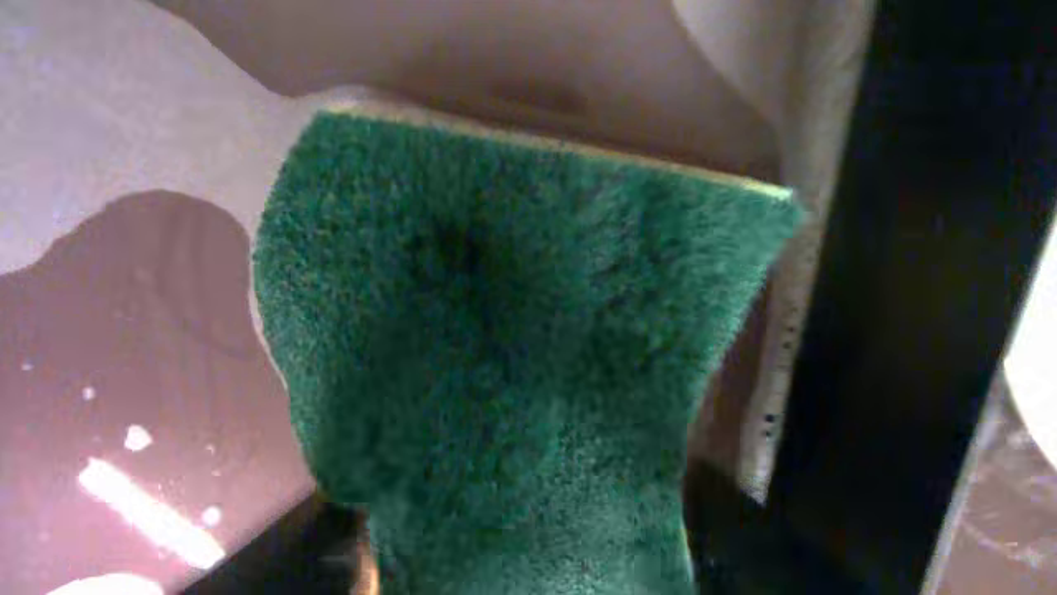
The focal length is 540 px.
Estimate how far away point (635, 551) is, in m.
0.084
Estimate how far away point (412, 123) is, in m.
0.068
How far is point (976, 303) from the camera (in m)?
0.073
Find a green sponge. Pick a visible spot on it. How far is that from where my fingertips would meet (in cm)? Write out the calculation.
Where the fingertips would meet: pixel (525, 488), depth ≈ 9.5 cm
Green sponge: pixel (507, 278), depth ≈ 7.4 cm
Ahead = object depth − fingertip depth = 7.4 − 9.5 = -2.1 cm
Right of the fingertips ≈ -0.2 cm
Down from the fingertips ≈ -3.7 cm
Total distance = √(ahead² + right² + down²) = √((-2.1)² + (-0.2)² + (-3.7)²) = 4.3 cm
